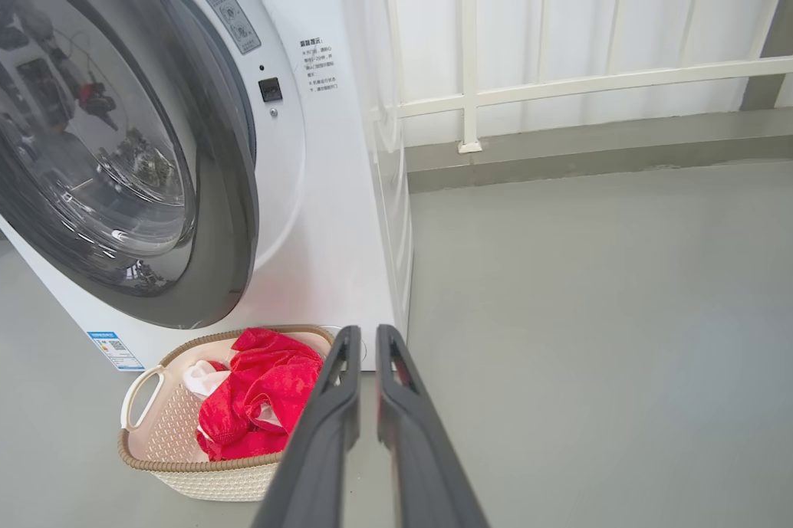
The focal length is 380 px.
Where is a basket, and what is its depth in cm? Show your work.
Position in the image: (160, 450)
Endpoints: (168, 354), (215, 500)
Size in the image = sqrt((215 - 168)^2 + (500 - 354)^2) = 153 px
Real size: about 22.9 cm
Depth = focal length * real size / size in the image = 380 * 22.9 / 153 = 56.9 cm
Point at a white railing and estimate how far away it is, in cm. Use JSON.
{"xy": [757, 66], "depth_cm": 98.6}
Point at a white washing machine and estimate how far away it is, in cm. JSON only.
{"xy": [146, 231], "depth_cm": 53.5}
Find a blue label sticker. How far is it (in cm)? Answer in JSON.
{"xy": [106, 339], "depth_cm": 72.9}
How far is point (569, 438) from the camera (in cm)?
47.6
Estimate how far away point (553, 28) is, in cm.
104.5
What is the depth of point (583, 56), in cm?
107.2
